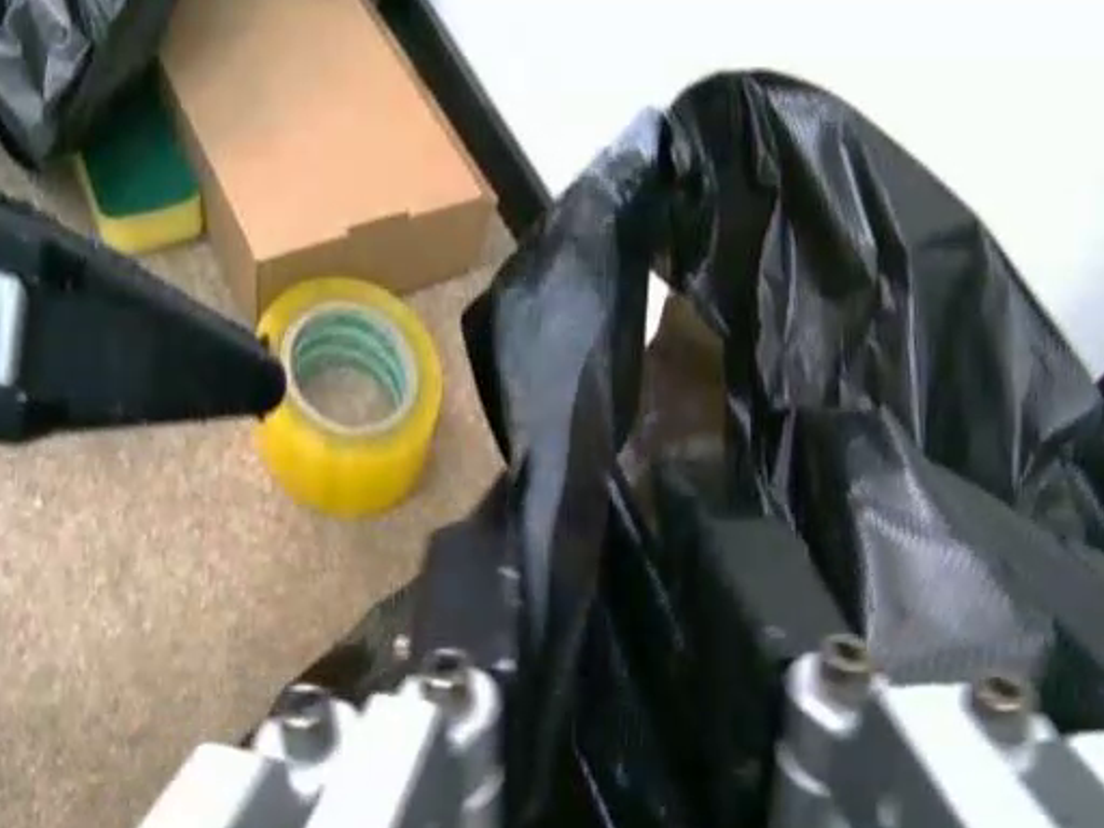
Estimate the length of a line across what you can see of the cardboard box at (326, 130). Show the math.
Real size ≈ 19.0 cm
Endpoints: (196, 167), (433, 101)
Size in the image = √((433 − 196)² + (167 − 101)²) = 246 px
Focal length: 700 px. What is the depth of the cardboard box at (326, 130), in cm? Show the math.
Depth = focal length × real size ÷ size in the image = 700 × 19.0 ÷ 246 = 54.1 cm
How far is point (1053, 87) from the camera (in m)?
0.30
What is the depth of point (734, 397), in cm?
16.0
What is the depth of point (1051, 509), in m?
0.15
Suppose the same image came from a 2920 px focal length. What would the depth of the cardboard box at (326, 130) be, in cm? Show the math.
Depth = focal length × real size ÷ size in the image = 2920 × 19.0 ÷ 246 = 225.5 cm
